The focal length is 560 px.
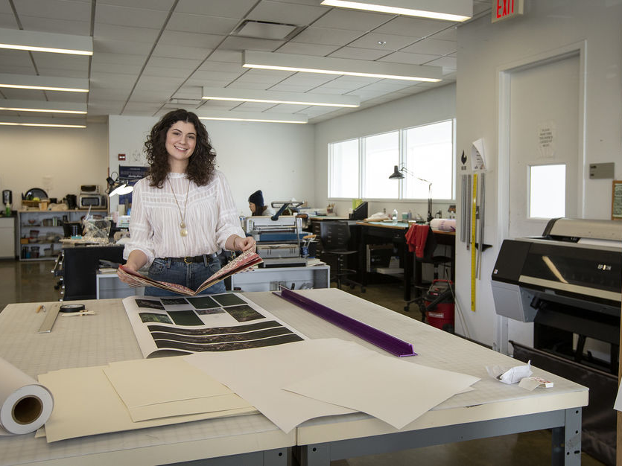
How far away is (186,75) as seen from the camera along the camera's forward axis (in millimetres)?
7139

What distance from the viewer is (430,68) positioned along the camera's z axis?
6.46 meters

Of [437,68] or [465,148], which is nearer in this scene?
[465,148]

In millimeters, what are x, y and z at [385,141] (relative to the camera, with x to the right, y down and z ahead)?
(1191, -1469, 8864)

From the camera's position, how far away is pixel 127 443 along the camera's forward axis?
0.88 metres

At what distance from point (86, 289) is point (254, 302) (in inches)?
148

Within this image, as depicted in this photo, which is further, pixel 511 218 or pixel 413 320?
pixel 511 218

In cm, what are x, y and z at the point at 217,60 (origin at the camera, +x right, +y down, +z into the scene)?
(-106, -195, 633)

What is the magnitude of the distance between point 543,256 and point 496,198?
2054mm

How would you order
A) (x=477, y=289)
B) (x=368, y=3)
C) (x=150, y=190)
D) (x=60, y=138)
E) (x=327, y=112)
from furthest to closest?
(x=60, y=138)
(x=327, y=112)
(x=477, y=289)
(x=368, y=3)
(x=150, y=190)

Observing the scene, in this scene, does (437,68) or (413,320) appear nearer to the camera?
(413,320)

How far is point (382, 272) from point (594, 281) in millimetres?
5105

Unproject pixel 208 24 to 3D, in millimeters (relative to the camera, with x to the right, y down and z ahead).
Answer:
(-917, -1875, 5040)

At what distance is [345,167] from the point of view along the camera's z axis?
1033cm

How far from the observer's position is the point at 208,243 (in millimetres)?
2355

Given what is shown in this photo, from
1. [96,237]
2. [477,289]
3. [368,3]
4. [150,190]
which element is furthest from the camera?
[96,237]

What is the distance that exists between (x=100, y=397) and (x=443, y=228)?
5118 millimetres

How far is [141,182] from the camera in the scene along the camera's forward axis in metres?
2.31

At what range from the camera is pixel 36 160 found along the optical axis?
11.5 metres

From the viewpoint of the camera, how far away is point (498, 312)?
8.87 ft

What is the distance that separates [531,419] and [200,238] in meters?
1.56

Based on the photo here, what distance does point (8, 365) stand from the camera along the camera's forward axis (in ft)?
3.35

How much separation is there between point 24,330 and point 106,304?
408mm
